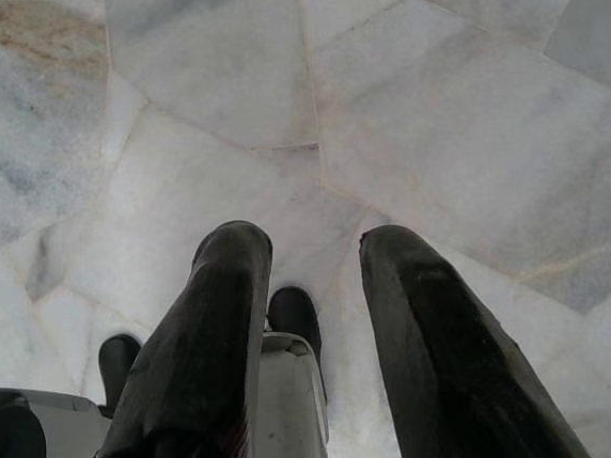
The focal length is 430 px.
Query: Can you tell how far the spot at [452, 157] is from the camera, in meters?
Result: 0.654 meters
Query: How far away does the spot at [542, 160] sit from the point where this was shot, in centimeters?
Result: 65.3 centimeters
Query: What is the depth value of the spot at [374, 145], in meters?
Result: 0.655 meters
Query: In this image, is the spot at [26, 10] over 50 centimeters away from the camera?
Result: Yes
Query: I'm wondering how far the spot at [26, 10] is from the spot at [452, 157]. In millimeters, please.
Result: 710 millimeters
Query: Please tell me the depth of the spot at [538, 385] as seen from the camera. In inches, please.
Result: 2.5 inches
